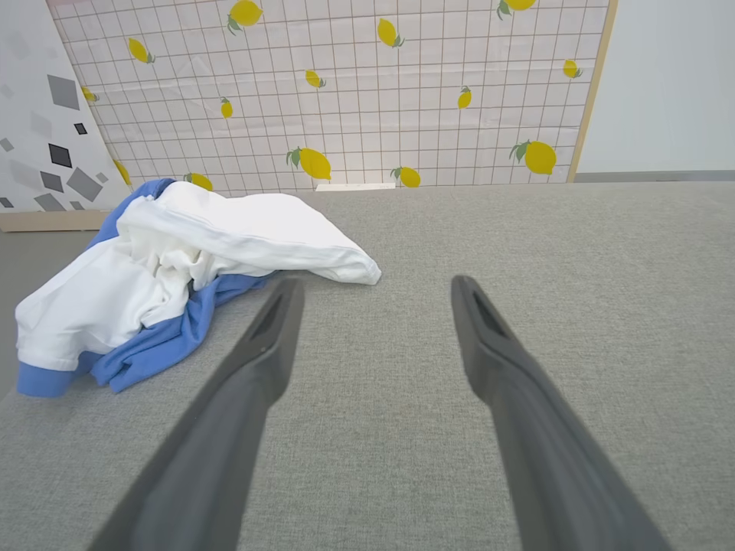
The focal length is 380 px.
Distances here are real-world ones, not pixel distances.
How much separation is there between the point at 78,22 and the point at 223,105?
366 millimetres

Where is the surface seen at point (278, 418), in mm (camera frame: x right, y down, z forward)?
(-59, 94, 247)

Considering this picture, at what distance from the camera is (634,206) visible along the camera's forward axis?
0.425 m

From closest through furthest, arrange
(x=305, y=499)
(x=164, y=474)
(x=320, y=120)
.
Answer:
(x=164, y=474)
(x=305, y=499)
(x=320, y=120)

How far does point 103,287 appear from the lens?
0.266 meters

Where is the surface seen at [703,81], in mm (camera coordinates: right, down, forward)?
(915, -528, 968)

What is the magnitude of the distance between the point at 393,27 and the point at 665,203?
0.656m

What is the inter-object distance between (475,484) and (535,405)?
17.4cm

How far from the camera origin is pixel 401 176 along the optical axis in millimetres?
1005

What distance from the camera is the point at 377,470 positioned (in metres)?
0.221

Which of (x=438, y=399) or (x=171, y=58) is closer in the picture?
(x=438, y=399)

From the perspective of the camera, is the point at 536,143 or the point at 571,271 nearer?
the point at 571,271

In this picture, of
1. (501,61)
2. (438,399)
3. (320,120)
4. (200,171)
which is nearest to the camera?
(438,399)

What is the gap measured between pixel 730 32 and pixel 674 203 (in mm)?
916

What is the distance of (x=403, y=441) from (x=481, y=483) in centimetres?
4.9

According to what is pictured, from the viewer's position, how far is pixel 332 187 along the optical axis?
1.035 m

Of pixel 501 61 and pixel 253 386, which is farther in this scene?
pixel 501 61

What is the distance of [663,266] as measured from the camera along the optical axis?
32.9cm

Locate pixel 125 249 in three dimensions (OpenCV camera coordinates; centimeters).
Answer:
(-19.5, -2.1, 29.5)

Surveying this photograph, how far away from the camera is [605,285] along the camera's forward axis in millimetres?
314

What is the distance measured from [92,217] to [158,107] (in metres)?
0.472

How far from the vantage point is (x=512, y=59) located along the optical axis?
81.5cm

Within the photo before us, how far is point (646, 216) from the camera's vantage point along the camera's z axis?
400 millimetres
